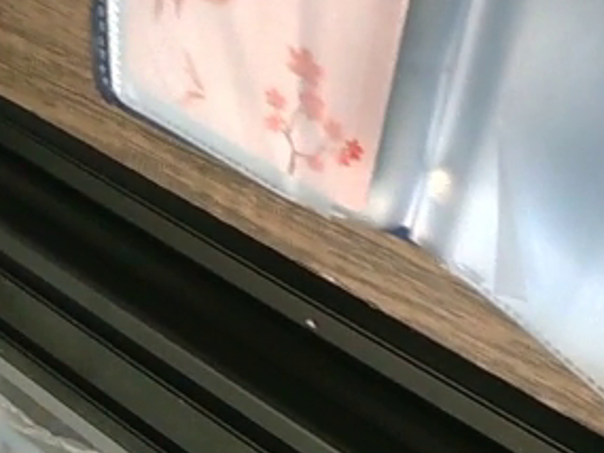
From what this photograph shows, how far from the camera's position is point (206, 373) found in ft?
0.671

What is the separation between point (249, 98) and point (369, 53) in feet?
0.088

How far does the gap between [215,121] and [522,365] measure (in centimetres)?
6.9

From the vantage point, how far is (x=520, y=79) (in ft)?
0.352

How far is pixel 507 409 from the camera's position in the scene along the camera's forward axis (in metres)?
0.160

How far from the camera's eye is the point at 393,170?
0.127 meters

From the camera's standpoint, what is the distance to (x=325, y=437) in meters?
0.189

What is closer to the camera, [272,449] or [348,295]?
[348,295]

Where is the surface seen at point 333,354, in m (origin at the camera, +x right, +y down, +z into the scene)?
(0.007, 0.028, 0.185)

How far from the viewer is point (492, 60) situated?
10.9cm

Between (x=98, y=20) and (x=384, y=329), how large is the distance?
3.26 inches

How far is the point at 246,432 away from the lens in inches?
8.22

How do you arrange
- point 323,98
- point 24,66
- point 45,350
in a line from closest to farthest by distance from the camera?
1. point 323,98
2. point 24,66
3. point 45,350

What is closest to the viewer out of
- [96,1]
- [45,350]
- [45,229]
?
[96,1]

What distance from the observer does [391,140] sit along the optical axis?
0.405 feet

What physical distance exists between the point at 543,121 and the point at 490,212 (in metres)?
0.018

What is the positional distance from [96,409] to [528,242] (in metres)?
0.170

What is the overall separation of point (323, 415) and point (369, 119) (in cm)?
9.2

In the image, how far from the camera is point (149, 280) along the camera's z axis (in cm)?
21.4

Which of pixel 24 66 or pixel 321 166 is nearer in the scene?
pixel 321 166

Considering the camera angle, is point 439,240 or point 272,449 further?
point 272,449

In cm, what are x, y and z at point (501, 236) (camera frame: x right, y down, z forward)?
(3.0, 0.1, 12.1)

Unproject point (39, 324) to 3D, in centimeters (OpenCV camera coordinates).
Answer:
(-7.5, 2.8, 24.7)
